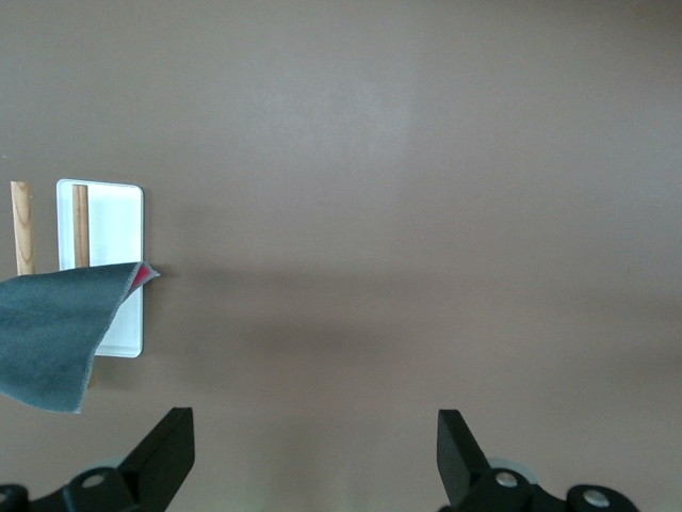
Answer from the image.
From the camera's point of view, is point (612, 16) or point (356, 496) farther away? point (356, 496)
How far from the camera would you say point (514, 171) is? around 0.566 m
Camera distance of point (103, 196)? around 0.536 m
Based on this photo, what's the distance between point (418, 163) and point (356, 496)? around 0.520 m
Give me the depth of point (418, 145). around 0.552 m
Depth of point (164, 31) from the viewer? around 0.506 m
